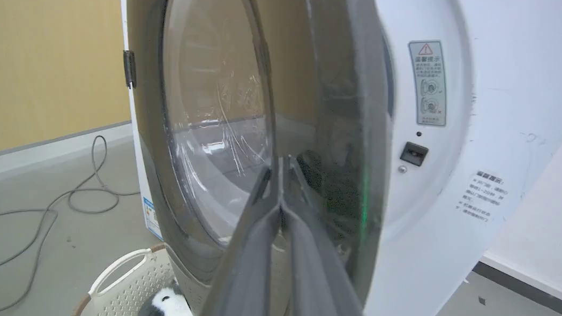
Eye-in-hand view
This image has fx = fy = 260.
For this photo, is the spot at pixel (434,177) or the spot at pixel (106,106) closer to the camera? the spot at pixel (434,177)
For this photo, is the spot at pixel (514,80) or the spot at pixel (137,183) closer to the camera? the spot at pixel (514,80)
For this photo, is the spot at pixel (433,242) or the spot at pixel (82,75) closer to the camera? the spot at pixel (433,242)
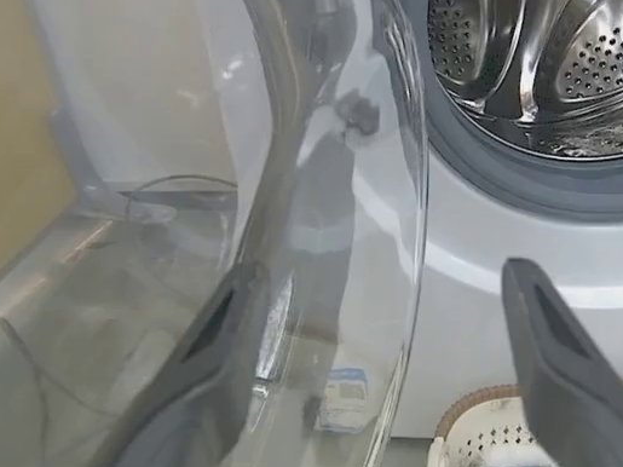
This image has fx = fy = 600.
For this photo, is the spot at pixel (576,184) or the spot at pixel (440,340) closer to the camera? the spot at pixel (576,184)
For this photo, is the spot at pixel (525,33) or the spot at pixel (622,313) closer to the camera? the spot at pixel (622,313)
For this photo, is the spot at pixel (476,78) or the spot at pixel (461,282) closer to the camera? the spot at pixel (461,282)
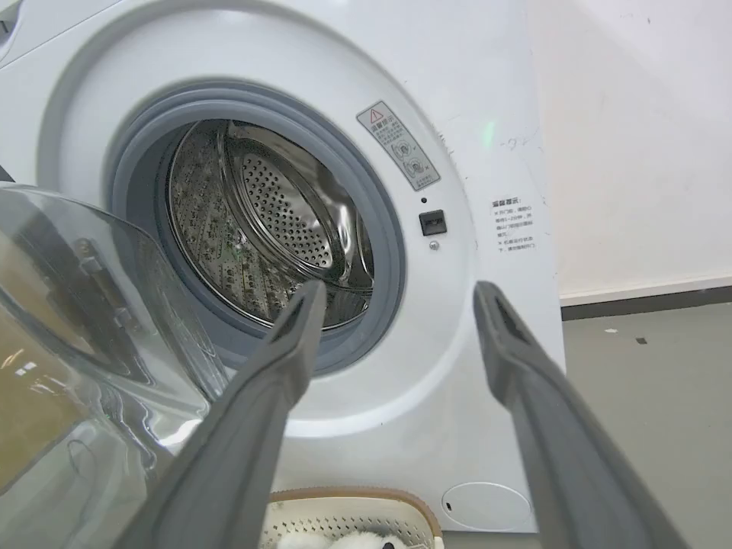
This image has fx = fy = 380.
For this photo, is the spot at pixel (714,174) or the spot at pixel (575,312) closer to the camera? the spot at pixel (714,174)
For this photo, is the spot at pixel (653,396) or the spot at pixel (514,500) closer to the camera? the spot at pixel (514,500)
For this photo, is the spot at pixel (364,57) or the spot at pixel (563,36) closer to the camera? the spot at pixel (364,57)
